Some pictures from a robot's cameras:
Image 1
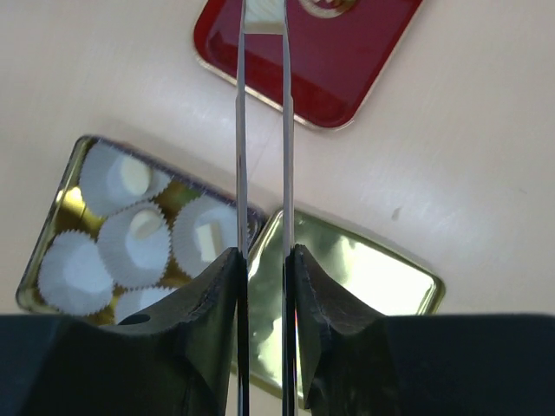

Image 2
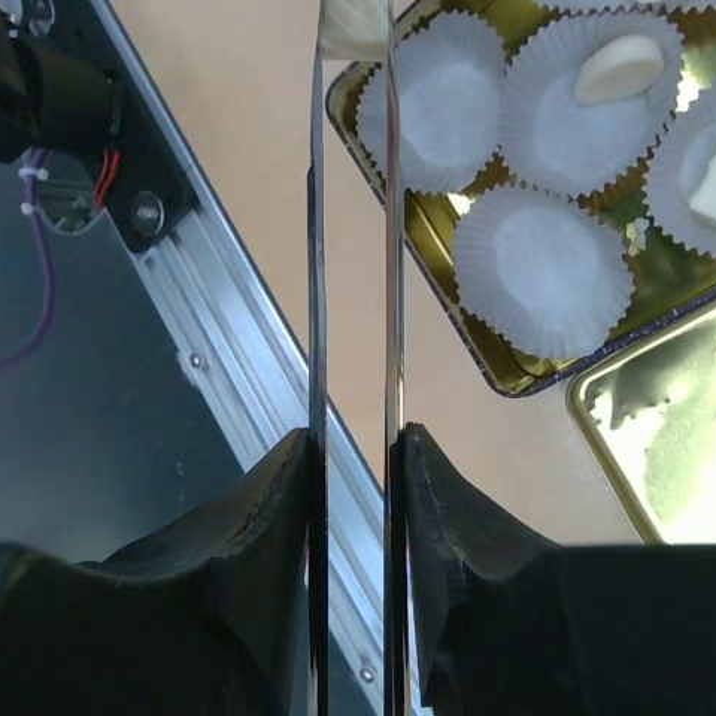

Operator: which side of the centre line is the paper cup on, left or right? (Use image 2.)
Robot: Right
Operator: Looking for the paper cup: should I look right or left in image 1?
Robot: Left
